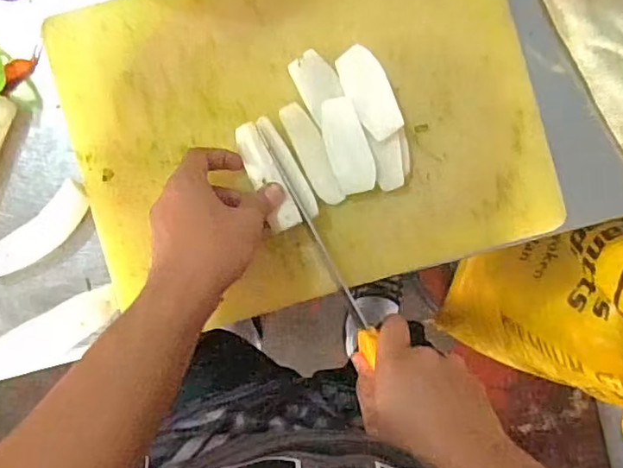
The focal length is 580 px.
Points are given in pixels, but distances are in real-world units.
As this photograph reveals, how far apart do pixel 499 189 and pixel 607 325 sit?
0.804 feet

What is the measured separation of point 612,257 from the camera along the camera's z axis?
1.996 ft

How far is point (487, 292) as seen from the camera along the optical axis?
2.718 ft

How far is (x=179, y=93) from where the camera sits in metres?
0.50

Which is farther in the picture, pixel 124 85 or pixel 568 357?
pixel 568 357

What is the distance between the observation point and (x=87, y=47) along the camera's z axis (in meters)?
0.48

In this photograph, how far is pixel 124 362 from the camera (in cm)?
34.5

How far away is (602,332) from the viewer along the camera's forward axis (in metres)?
0.65

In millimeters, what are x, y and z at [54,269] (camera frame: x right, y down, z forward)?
(-238, 33, 534)

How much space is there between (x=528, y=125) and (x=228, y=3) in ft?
0.94

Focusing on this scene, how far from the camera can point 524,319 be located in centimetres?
74.7

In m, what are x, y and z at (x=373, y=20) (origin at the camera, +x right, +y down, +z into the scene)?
(0.055, -0.191, 0.507)

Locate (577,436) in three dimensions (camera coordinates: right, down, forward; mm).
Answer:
(612, 463, 1390)

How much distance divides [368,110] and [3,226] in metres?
0.34

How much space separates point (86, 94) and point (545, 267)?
1.815ft

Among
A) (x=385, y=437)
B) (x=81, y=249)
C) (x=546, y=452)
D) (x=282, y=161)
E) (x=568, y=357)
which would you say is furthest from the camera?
(x=546, y=452)

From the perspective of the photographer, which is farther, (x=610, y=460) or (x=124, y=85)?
(x=610, y=460)

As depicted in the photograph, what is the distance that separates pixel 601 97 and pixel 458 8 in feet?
0.51

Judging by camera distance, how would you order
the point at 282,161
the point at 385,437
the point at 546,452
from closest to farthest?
the point at 385,437 → the point at 282,161 → the point at 546,452

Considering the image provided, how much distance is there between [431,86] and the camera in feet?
1.69

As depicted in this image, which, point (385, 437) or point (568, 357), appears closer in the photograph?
point (385, 437)

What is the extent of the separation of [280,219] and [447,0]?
0.24 m

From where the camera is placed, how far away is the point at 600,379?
0.63 meters
